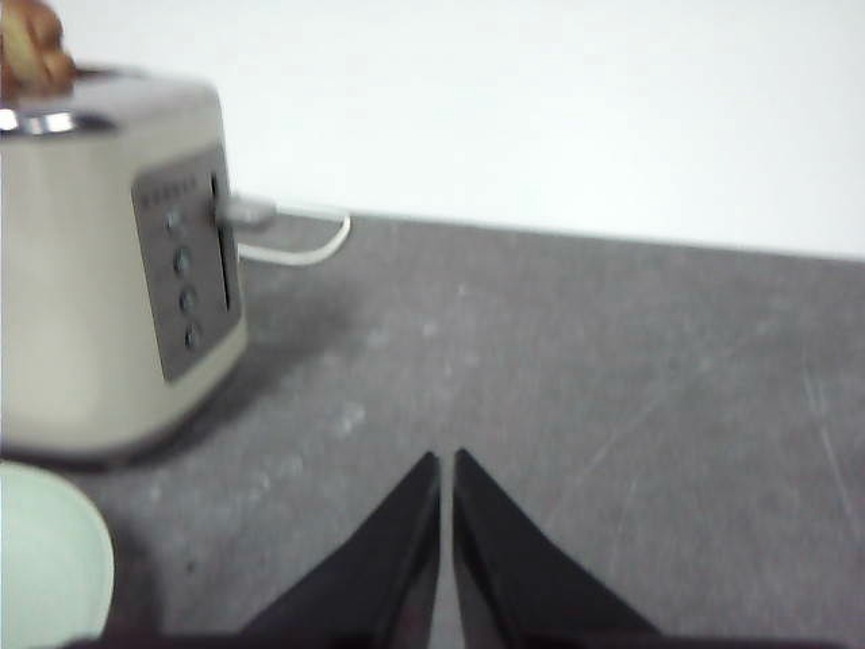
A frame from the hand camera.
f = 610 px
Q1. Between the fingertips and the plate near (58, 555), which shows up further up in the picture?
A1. the fingertips

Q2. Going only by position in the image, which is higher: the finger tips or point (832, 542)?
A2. the finger tips

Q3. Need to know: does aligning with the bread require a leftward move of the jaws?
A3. yes

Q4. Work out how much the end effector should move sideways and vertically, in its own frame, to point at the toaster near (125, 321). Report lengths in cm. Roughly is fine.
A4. left 15 cm / down 3 cm

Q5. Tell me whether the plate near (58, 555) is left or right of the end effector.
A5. left

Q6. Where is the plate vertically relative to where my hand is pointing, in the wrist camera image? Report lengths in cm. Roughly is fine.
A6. down 12 cm

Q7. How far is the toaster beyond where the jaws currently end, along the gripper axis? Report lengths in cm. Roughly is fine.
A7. 16 cm

